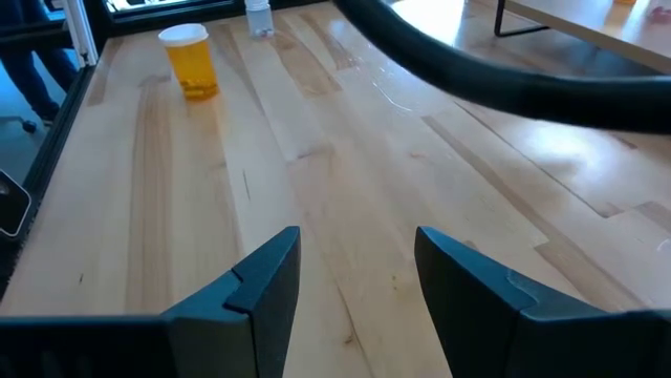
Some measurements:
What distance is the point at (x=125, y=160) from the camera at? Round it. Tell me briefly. The point at (x=125, y=160) has a depth from the camera of 12 inches.
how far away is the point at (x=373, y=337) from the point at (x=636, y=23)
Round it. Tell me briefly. The estimated distance from the point at (x=373, y=337) to the point at (x=636, y=23) is 16 inches.
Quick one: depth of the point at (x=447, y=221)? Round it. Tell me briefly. Looking through the camera, the point at (x=447, y=221) is about 9 inches away.
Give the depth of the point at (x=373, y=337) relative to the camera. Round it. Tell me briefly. Looking through the camera, the point at (x=373, y=337) is about 7 inches away.
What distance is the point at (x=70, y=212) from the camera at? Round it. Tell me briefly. From the lens, the point at (x=70, y=212) is about 10 inches away.
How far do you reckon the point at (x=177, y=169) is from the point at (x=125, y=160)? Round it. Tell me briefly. The point at (x=177, y=169) and the point at (x=125, y=160) are 2 inches apart.
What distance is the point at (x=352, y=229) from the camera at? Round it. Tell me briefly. The camera is separated from the point at (x=352, y=229) by 9 inches.
